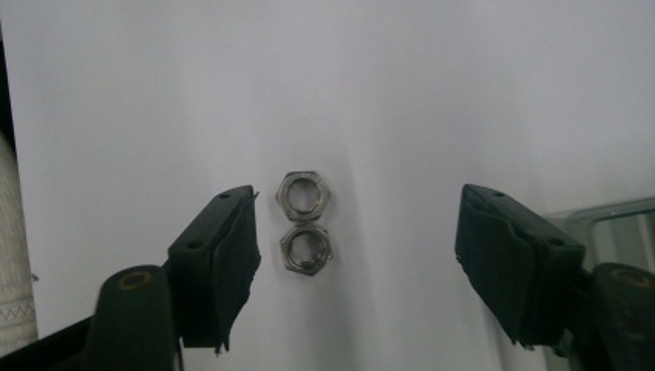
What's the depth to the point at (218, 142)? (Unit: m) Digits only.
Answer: 0.152
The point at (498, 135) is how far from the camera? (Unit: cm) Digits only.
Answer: 16.0
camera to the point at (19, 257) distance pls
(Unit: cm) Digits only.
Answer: 14.5
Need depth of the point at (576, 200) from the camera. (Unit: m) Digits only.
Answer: 0.161
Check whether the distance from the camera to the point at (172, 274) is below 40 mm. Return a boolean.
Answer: False
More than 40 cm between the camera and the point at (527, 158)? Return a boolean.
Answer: False
